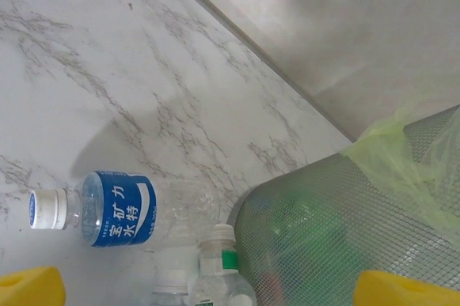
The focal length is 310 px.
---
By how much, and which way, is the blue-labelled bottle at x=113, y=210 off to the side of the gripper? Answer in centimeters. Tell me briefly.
7.3 cm to the left, approximately.
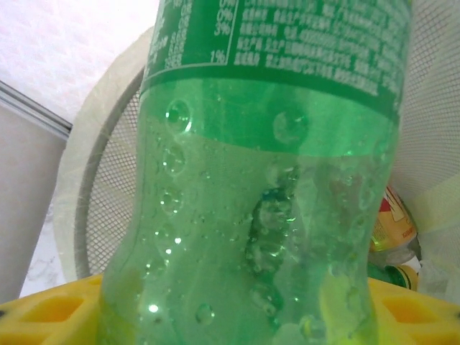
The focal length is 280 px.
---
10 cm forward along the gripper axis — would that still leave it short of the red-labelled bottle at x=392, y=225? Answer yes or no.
Yes.
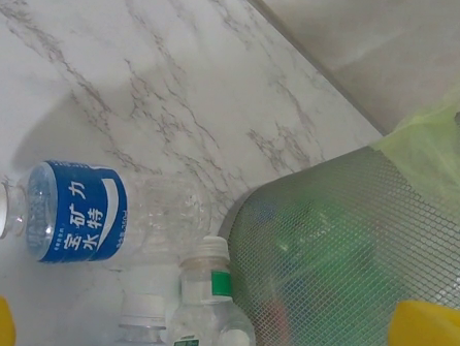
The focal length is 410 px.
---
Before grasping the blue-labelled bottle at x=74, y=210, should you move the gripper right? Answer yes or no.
No.
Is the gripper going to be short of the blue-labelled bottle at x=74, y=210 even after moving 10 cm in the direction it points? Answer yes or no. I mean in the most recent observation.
Yes.
